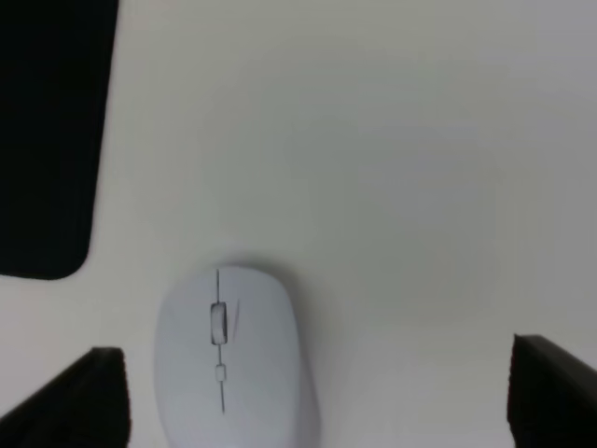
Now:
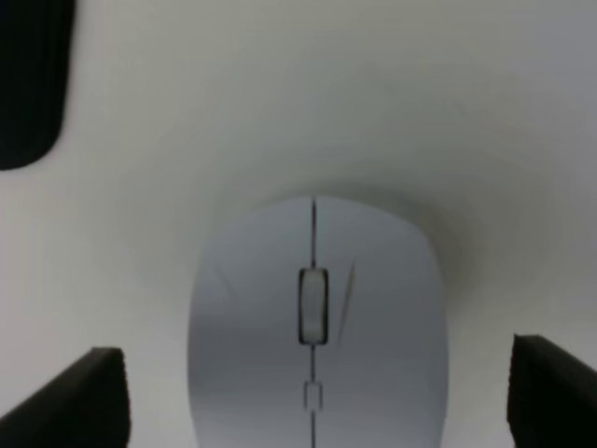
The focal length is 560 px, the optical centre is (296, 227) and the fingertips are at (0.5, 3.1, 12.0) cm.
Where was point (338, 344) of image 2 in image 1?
[233, 342]
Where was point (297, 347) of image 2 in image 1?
[210, 347]
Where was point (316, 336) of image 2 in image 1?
[221, 339]
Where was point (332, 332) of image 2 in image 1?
[229, 336]
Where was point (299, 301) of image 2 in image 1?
[211, 321]
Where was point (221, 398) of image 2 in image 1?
[170, 383]
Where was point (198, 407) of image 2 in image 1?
[158, 393]
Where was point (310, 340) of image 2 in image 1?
[217, 342]
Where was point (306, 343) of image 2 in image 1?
[215, 344]
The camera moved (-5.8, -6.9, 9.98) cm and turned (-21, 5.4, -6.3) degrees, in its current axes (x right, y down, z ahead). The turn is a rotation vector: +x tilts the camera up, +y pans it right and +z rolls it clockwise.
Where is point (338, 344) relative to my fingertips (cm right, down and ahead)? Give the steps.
Match in image 1: (233, 342)
Lens distortion: small
With the camera's turn undone = (233, 342) rotated by (21, -5.4, 6.3) degrees = (178, 124)
Shift in y = 124 - 344 = -220 px
Pixels from centre = 124 - 227 = -103 px
Depth = (focal length × move down - pixels from centre × move ahead) / shift = (560 × (-6.9) - (-103) × 9.98) / (-220) = (-3864 - (-1027.94)) / (-220) = -2836.06 / (-220) = 12.9 cm
Right of the camera = (x - centre x) × depth / focal length = (338 - 296) × 12.9 / 560 = 1.0 cm
Down from the camera = (y - centre y) × depth / focal length = (344 - 227) × 12.9 / 560 = 2.7 cm
Offset = (right, down, depth) - fingertips = (1.0, 2.7, 12.9) - (0.5, 3.1, 12.0) = (0.5, -0.4, 0.9) cm
Between the fingers? maybe
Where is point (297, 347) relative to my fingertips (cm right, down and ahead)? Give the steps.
Match in image 1: (210, 347)
Lens distortion: small
With the camera's turn undone = (210, 347) rotated by (21, -5.4, 6.3) degrees = (154, 126)
Shift in y = 126 - 347 = -221 px
Pixels from centre = 126 - 227 = -101 px
Depth = (focal length × move down - pixels from centre × move ahead) / shift = (560 × (-6.9) - (-101) × 9.98) / (-221) = (-3864 - (-1007.98)) / (-221) = -2856.02 / (-221) = 12.9 cm
Right of the camera = (x - centre x) × depth / focal length = (297 - 296) × 12.9 / 560 = 0.0 cm
Down from the camera = (y - centre y) × depth / focal length = (347 - 227) × 12.9 / 560 = 2.8 cm
Offset = (right, down, depth) - fingertips = (0.0, 2.8, 12.9) - (0.5, 3.1, 12.0) = (-0.5, -0.3, 0.9) cm
Between the fingers? maybe
